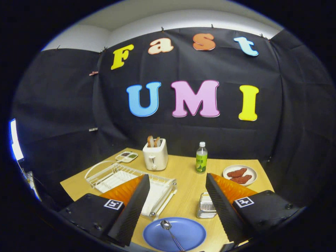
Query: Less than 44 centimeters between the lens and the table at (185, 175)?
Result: no
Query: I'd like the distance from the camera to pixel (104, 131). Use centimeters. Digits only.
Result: 99.5
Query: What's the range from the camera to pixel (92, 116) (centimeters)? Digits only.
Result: 93.0
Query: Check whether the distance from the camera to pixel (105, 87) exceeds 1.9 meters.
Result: no
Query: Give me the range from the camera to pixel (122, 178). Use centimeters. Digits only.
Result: 53.8
